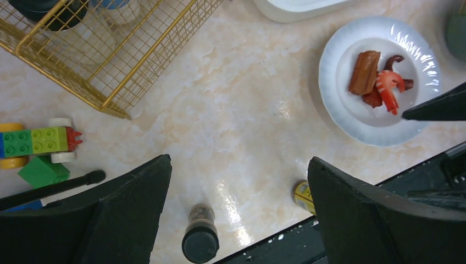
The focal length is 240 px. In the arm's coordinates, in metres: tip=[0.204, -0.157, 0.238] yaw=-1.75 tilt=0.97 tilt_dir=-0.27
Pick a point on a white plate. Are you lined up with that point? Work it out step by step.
White plate: pixel (347, 105)
Where the gripper would land if lowered straight down: (218, 157)
Error right in the picture ≈ 0.210 m
Error up in the picture ≈ 0.086 m
Picture right, in the arm's axes = (cos(yaw), sin(yaw)) = (cos(-1.75), sin(-1.75)) = (-0.178, -0.984)
Picture up, in the arm's axes = (-sin(yaw), cos(yaw)) = (0.984, -0.178)
Move = error right · picture right + error up · picture up = 0.210 · (-0.178, -0.984) + 0.086 · (0.984, -0.178) = (0.047, -0.222) m
Goal = tip + move = (0.204, -0.157) + (0.047, -0.222) = (0.251, -0.379) m
Distance to move = √(0.047² + (-0.222)²) = 0.227 m
Lined up (within 0.02 m)? 0.227 ≥ 0.02, so no
